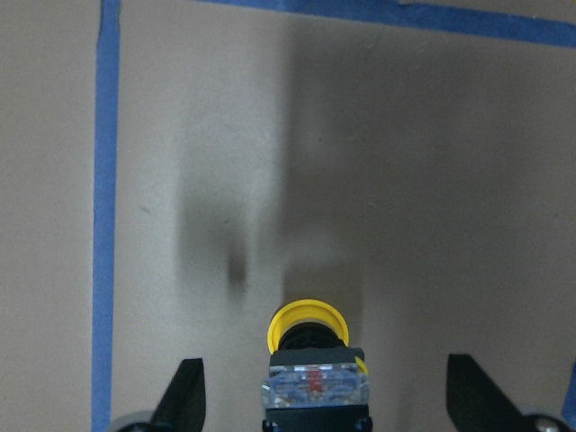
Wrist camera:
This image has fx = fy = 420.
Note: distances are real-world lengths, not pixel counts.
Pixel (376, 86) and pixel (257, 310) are 12 cm apart.
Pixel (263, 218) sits 20 cm from the camera.
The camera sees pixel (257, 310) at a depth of 21 cm.
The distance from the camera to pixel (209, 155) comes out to 19 cm.
